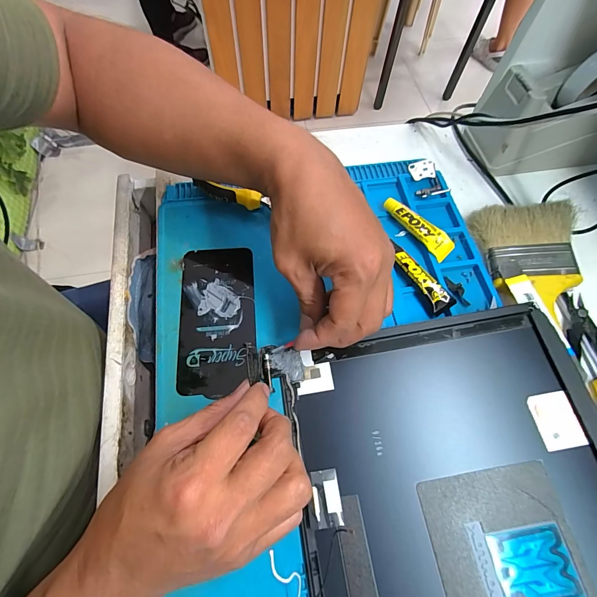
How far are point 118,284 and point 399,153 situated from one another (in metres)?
0.363

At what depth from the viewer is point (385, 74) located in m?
1.420

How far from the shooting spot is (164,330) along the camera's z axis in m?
0.302

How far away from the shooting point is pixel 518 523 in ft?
0.767

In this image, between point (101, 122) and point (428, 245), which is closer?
point (101, 122)

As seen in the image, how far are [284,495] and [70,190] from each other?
1.582 metres

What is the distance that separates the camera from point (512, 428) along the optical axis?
0.850 ft

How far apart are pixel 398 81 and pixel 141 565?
1957mm

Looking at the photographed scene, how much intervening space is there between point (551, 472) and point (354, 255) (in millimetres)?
218

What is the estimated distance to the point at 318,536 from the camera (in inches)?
9.25

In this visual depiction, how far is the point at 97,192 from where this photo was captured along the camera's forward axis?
1.333m

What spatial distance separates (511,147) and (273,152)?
0.954 ft

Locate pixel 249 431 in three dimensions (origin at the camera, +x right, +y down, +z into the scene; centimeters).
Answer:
(-3.0, 8.2, 20.6)

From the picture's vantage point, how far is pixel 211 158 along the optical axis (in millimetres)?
257

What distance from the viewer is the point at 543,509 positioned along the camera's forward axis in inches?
9.30

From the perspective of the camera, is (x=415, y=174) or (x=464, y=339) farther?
(x=415, y=174)

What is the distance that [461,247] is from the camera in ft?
1.137

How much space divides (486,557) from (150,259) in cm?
40.9

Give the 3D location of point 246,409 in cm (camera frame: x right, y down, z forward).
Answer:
(-3.3, 7.1, 21.5)

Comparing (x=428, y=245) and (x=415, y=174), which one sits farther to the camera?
(x=415, y=174)

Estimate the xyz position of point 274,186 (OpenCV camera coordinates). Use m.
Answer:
(-0.017, -0.078, 0.233)

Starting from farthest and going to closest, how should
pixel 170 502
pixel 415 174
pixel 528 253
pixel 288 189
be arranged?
pixel 415 174, pixel 528 253, pixel 288 189, pixel 170 502

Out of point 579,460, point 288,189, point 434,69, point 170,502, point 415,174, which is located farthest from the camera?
point 434,69
